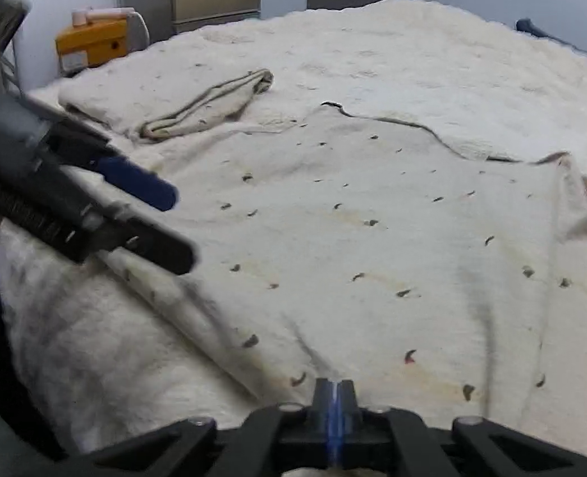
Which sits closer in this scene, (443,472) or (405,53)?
(443,472)

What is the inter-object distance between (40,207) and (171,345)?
98mm

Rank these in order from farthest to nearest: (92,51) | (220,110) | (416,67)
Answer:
(92,51) → (416,67) → (220,110)

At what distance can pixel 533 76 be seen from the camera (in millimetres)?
752

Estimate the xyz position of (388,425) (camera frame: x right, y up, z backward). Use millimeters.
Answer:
(22, -43, -89)

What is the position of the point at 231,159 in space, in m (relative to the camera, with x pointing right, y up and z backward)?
(-0.055, 0.071, -0.364)

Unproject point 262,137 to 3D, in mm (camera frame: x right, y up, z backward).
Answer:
(-31, 100, -402)

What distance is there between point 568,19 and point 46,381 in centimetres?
254.2

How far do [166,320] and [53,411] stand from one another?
0.368 ft

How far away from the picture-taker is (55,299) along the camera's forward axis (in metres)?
0.246

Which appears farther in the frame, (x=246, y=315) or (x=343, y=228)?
(x=343, y=228)

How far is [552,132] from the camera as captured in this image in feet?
1.618

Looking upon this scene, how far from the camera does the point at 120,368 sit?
0.203 m

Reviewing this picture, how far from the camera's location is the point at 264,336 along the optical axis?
18.6 centimetres

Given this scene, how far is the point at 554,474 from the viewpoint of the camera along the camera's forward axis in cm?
5.4

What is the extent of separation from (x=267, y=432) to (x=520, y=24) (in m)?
2.428

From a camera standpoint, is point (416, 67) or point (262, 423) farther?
point (416, 67)

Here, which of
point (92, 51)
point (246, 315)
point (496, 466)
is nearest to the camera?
point (496, 466)

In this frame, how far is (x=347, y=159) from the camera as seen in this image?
364mm

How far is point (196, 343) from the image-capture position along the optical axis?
201 mm

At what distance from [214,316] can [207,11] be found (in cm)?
137.1

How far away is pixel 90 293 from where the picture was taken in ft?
0.788

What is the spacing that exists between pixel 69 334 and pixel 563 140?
59.1cm
